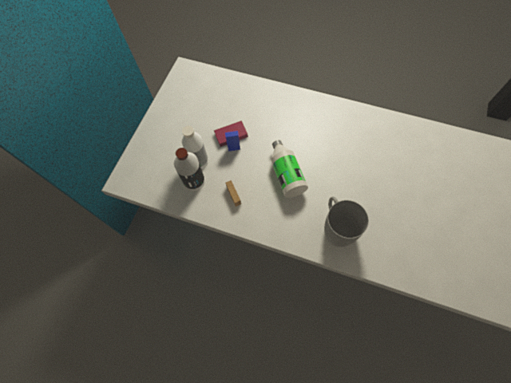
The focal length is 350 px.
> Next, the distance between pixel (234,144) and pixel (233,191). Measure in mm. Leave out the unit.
150
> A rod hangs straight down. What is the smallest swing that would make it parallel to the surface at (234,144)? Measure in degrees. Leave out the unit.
0
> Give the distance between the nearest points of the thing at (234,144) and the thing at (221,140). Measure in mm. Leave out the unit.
8
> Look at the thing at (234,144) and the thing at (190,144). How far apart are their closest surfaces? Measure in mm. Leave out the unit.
65
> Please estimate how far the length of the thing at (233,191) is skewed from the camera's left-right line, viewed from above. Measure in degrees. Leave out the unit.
66
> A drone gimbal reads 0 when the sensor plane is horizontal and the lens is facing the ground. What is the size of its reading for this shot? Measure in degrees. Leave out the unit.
24
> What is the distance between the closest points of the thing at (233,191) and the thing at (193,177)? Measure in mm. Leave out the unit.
65
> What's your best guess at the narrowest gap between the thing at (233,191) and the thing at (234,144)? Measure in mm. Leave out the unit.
111
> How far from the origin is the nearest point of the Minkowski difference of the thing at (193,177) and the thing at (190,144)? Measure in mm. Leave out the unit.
8
